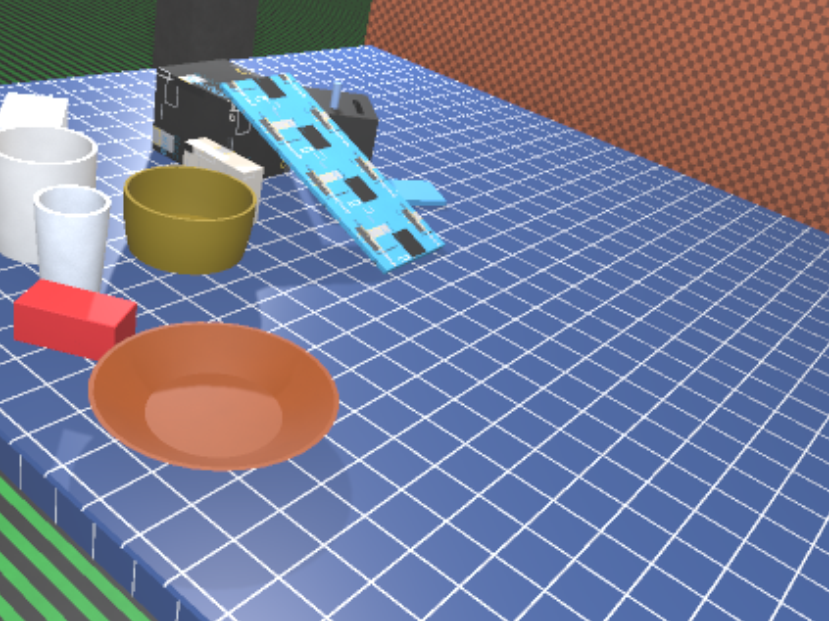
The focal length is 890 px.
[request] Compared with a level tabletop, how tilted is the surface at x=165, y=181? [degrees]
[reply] 88°
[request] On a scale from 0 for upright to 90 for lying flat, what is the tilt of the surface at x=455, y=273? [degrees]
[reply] 90°
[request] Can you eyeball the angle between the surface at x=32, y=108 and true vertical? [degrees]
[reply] 90°
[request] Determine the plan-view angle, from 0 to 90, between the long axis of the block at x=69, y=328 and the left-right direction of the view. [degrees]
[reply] 8°
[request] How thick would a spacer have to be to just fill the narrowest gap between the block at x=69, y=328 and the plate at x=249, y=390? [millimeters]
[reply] 7 mm
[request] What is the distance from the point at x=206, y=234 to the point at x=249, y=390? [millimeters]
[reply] 156 mm
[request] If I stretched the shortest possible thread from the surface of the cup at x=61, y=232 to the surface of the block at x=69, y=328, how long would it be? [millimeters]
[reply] 14 mm
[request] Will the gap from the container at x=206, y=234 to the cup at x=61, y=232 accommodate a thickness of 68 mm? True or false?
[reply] False
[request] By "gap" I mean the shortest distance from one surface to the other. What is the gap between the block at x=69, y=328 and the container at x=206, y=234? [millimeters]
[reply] 93 mm
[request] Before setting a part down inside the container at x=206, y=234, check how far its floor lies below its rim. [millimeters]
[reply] 42 mm
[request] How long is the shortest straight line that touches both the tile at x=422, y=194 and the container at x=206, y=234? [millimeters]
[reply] 195 mm
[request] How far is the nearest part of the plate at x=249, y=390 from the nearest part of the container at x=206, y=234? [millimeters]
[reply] 99 mm
